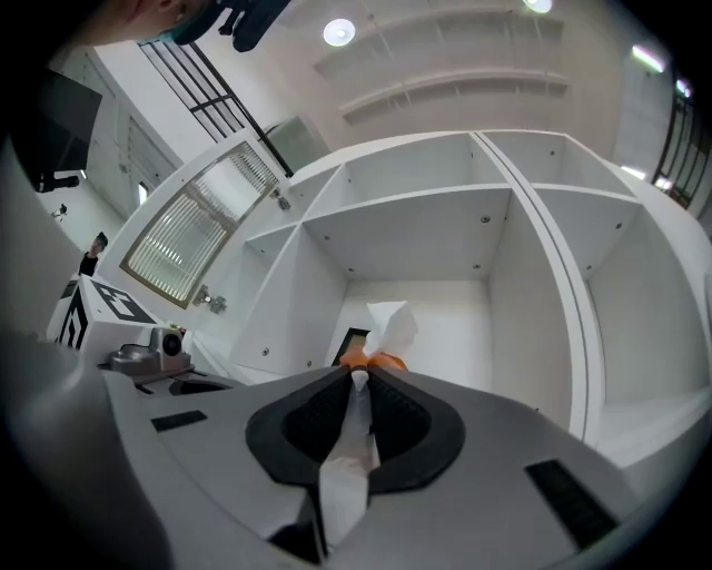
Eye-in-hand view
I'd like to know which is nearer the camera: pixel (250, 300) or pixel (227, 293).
pixel (227, 293)
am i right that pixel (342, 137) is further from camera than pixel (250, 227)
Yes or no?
Yes
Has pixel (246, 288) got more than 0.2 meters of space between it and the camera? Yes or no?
Yes
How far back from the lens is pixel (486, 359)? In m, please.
0.272
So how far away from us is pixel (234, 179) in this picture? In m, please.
0.428
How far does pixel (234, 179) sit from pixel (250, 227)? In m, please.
0.175
